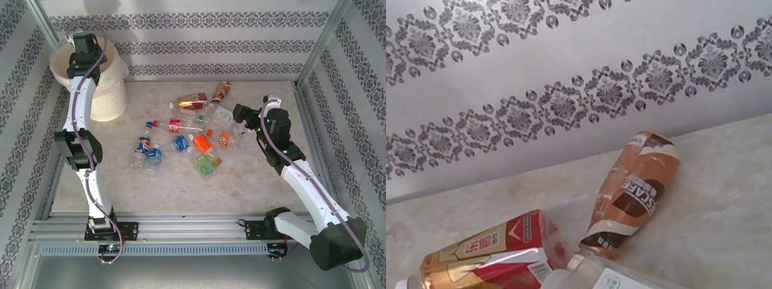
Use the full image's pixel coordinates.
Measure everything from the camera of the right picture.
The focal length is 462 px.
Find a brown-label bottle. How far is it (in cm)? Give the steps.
Pixel: (635, 191)
Endpoints: (597, 247), (664, 138)
Size in pixels = √((664 - 597)² + (247 - 138)²) = 128 px
Actual size ≈ 12.9 cm
Depth = focal length · actual size / size in pixels = 462 · 12.9 / 128 = 46.6 cm
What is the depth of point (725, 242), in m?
0.422
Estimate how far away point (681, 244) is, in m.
0.440
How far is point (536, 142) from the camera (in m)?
0.604
